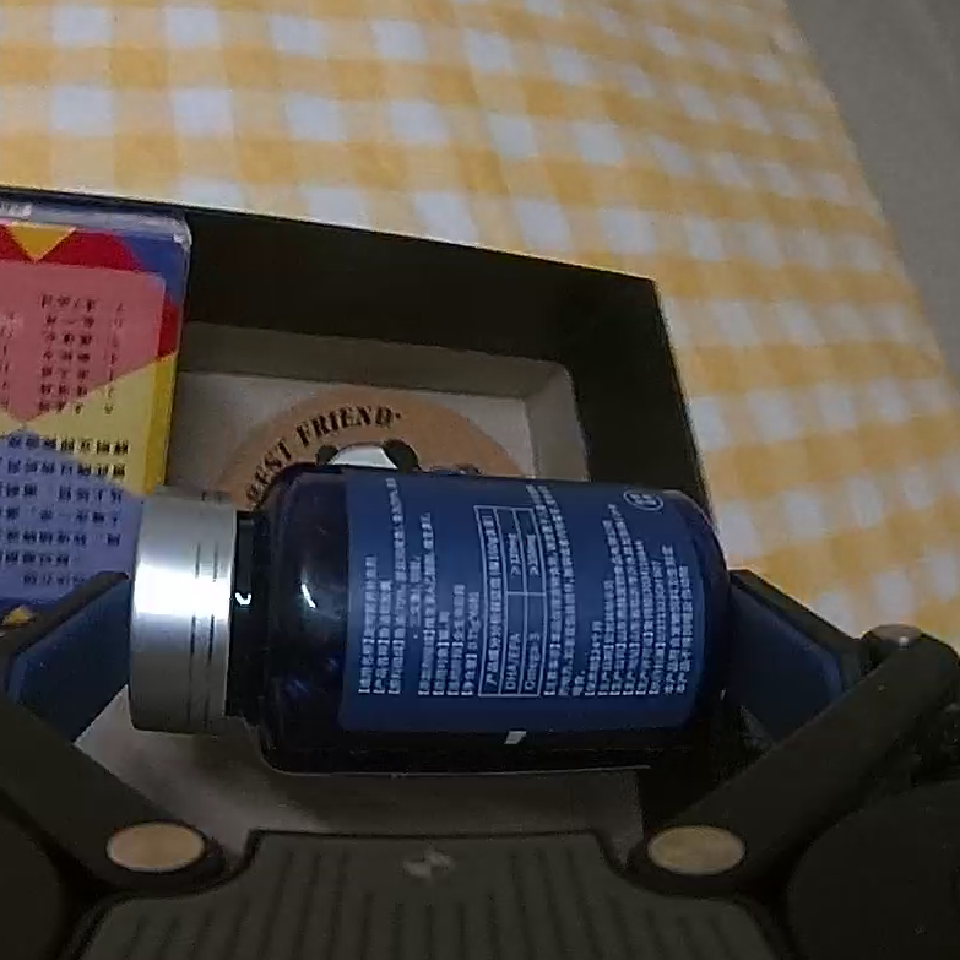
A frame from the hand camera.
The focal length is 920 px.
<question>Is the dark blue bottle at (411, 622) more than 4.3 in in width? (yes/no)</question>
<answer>no</answer>
